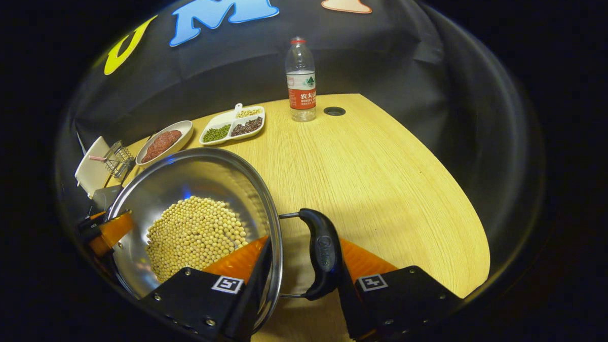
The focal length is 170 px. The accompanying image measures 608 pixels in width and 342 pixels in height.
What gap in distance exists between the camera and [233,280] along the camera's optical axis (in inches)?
2.42

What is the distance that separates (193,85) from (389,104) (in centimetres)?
66.1

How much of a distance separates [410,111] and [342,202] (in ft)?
1.705

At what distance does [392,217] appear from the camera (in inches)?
6.83

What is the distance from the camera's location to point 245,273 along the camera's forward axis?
0.247 ft

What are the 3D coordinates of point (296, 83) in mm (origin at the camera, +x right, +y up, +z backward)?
(-13, 201, -284)

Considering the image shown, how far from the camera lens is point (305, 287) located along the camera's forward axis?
0.123 metres

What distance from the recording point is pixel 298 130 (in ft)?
1.079

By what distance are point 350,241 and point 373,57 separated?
0.566 m

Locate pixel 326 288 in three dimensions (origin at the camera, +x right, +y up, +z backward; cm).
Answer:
(1.6, -8.7, -7.9)

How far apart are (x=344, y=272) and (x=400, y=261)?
10.6cm

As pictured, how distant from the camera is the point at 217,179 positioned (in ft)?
0.622

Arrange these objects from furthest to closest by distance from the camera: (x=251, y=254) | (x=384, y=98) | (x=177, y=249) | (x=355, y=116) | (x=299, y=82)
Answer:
(x=384, y=98), (x=355, y=116), (x=299, y=82), (x=177, y=249), (x=251, y=254)

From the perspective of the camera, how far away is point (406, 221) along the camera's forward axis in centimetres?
16.5

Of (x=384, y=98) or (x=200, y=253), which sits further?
(x=384, y=98)

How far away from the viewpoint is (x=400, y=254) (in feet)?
0.445

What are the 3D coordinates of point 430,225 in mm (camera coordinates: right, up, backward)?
(168, -80, -153)

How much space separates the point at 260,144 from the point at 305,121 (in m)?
0.120

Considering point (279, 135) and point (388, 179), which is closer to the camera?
point (388, 179)

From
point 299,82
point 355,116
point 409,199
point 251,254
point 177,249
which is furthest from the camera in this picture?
point 355,116

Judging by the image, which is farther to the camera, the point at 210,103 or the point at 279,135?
the point at 210,103

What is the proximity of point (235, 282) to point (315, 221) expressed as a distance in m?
0.079

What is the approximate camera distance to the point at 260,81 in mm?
407
